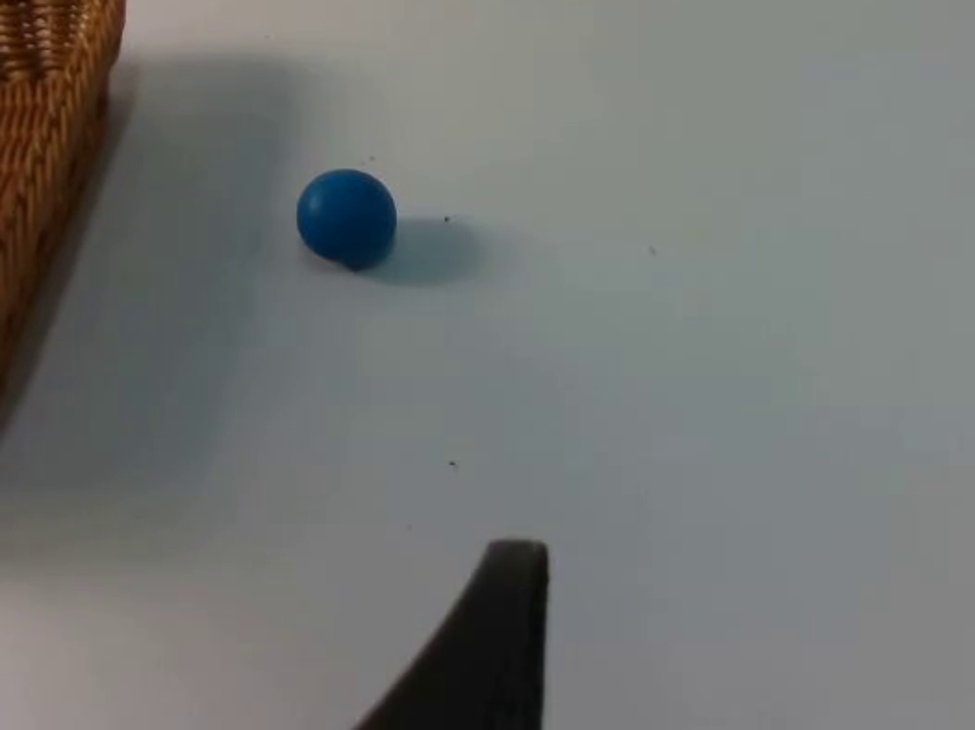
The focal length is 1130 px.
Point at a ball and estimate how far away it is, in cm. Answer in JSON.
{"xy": [347, 219], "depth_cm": 49.0}
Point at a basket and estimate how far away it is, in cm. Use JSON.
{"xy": [47, 121], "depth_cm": 49.8}
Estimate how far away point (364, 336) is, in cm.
49.2
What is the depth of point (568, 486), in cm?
43.8
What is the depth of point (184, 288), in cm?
51.5
